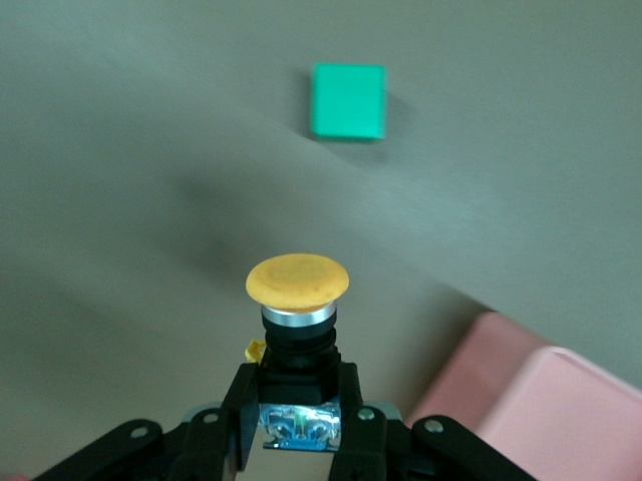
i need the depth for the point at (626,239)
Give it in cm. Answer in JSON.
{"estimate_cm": 33.3}
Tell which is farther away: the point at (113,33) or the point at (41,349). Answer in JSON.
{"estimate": "point at (41,349)"}
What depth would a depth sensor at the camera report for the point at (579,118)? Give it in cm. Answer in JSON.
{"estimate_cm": 31.7}
